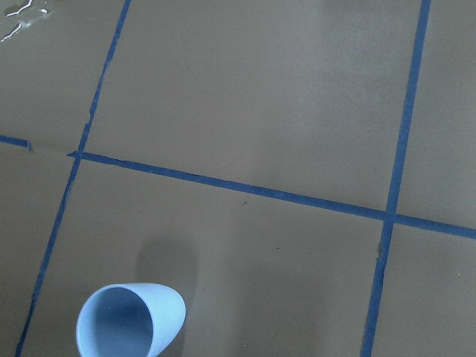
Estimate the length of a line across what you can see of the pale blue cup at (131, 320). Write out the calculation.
Real span ≈ 11.1 cm
Endpoints: (77, 320), (184, 320)
Apparent span = 184 - 77 = 107 px
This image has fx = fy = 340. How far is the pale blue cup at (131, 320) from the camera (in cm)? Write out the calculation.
Distance from the camera = focal length * real span / apparent span = 340 * 11.1 / 107 = 35.3 cm
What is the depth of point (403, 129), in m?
0.382
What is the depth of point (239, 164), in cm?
41.5
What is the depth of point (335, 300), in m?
0.363
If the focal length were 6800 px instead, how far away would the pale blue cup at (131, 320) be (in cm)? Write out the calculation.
Distance from the camera = focal length * real span / apparent span = 6800 * 11.1 / 107 = 705.4 cm
